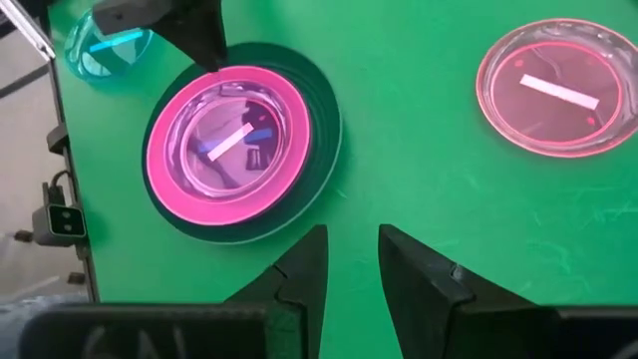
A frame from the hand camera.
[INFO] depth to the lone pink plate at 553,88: 336 mm
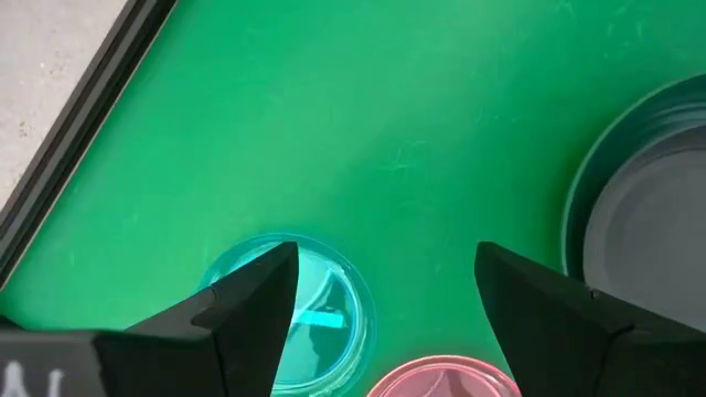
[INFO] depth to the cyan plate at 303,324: 318 mm
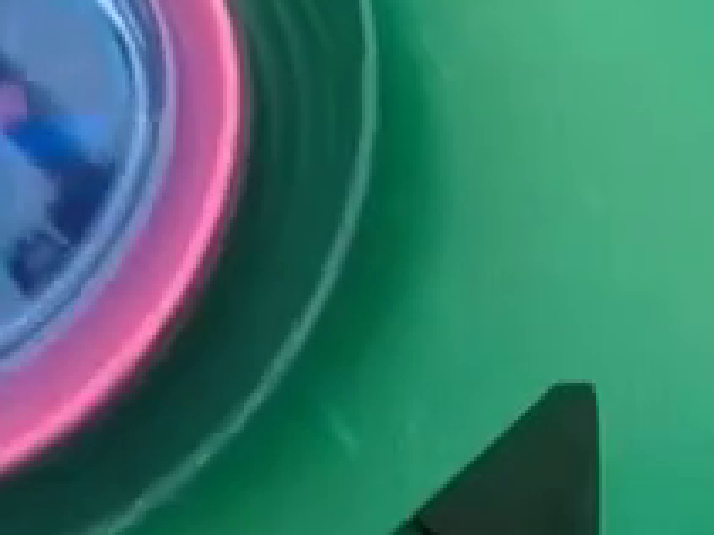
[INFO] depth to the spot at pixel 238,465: 311 mm
